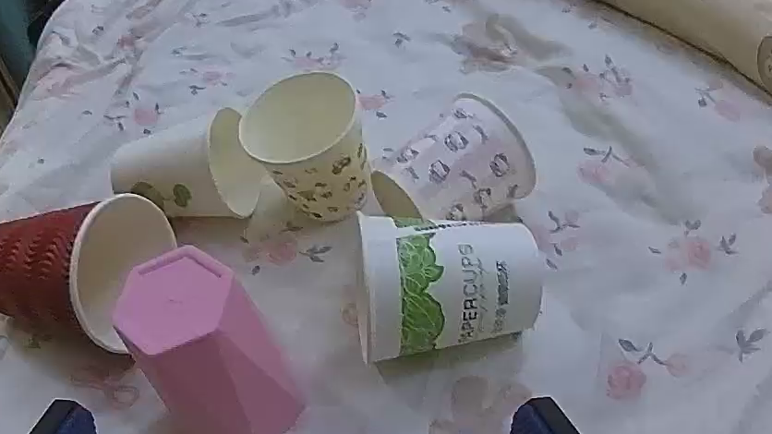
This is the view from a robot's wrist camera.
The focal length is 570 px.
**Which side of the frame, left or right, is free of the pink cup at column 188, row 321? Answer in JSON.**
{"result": "right"}

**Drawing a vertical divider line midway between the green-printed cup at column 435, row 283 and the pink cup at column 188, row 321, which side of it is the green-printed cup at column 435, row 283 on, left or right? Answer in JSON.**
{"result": "right"}

